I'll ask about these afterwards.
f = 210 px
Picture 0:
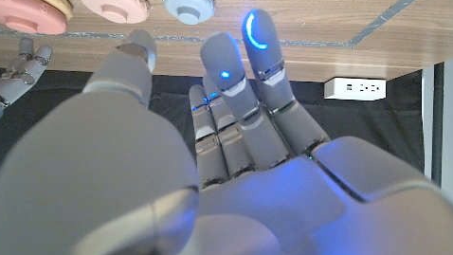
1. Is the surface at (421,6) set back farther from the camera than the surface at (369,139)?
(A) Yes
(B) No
(B) No
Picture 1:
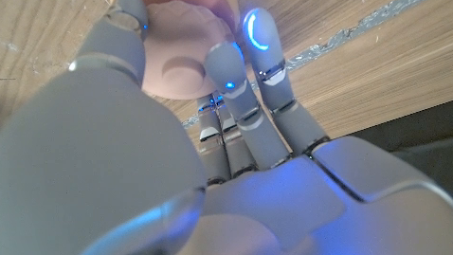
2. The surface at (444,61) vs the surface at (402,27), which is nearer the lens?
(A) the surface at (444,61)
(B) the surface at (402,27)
(B) the surface at (402,27)
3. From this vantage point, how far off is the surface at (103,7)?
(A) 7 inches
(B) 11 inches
(A) 7 inches
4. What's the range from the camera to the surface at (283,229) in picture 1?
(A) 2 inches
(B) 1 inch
(A) 2 inches
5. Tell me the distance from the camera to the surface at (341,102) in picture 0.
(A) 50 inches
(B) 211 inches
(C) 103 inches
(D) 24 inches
(D) 24 inches
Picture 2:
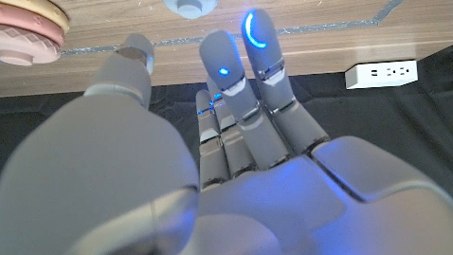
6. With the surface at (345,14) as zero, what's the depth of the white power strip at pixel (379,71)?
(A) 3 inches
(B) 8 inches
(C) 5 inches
(B) 8 inches
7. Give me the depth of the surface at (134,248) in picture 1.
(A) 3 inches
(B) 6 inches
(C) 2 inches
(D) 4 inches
(C) 2 inches
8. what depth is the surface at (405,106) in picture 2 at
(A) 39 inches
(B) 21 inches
(B) 21 inches
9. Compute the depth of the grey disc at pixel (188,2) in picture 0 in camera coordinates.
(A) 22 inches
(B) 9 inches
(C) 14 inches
(B) 9 inches
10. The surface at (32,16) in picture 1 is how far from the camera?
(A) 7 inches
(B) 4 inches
(A) 7 inches
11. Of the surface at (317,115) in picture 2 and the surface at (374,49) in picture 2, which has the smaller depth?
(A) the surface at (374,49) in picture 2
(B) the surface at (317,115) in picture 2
(A) the surface at (374,49) in picture 2
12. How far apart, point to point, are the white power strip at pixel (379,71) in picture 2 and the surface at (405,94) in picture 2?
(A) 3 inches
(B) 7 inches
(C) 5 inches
(C) 5 inches
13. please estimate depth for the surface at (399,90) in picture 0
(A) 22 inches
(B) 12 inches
(A) 22 inches
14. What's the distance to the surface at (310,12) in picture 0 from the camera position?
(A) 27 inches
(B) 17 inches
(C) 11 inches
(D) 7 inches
(C) 11 inches
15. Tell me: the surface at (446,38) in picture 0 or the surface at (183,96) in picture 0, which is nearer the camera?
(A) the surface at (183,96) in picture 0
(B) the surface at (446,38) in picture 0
(B) the surface at (446,38) in picture 0
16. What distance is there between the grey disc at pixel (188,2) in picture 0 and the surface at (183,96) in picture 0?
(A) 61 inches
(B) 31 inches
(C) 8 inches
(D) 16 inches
(D) 16 inches
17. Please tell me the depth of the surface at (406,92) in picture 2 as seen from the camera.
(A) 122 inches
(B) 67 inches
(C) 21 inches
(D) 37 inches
(C) 21 inches
